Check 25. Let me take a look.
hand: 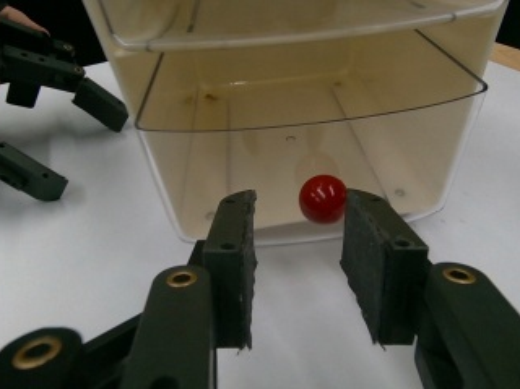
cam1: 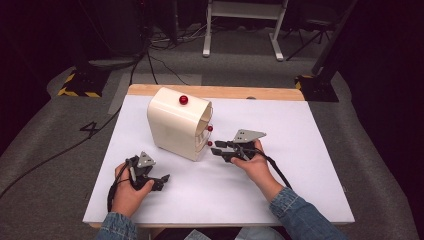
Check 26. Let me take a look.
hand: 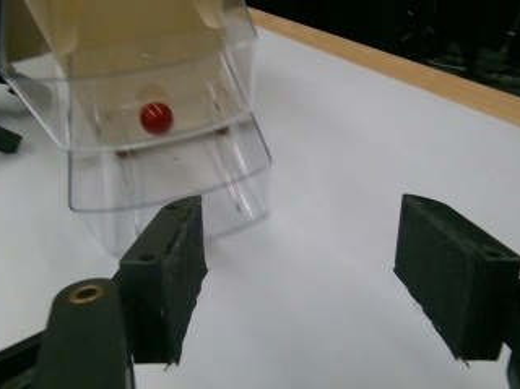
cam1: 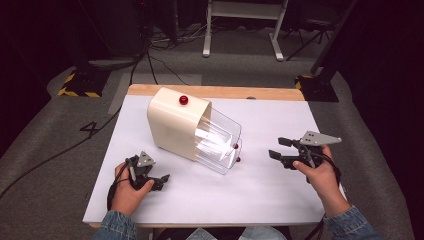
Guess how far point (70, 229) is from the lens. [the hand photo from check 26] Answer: Around 27.2 centimetres.
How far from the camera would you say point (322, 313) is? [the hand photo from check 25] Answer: Around 14.7 centimetres.
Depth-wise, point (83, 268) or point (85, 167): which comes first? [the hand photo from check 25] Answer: Point (83, 268).
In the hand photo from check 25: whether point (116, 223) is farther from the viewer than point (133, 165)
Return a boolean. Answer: False
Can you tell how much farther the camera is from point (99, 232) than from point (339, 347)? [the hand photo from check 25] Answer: Around 6.2 centimetres.
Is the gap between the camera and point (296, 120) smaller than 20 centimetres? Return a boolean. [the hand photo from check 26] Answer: False
